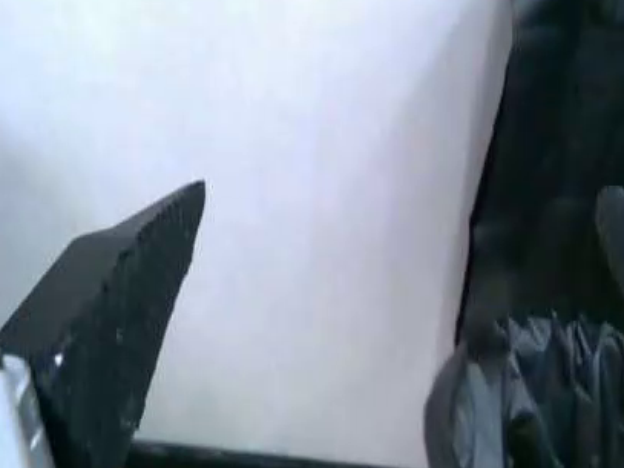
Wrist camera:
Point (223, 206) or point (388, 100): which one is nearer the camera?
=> point (388, 100)
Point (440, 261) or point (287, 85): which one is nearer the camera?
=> point (287, 85)
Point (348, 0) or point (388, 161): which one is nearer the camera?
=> point (348, 0)
